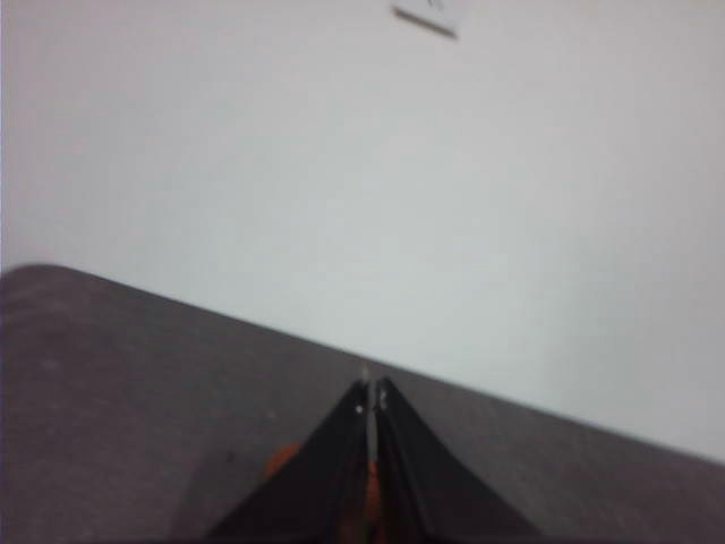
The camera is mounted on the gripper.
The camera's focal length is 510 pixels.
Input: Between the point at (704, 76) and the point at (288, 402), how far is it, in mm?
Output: 693 millimeters
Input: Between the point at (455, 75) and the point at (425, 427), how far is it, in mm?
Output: 653 millimeters
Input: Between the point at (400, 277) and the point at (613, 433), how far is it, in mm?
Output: 465 millimeters
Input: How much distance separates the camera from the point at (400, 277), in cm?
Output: 76.6 centimeters
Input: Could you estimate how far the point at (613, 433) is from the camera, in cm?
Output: 87.6 centimeters
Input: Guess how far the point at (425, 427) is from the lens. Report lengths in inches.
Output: 3.9 inches
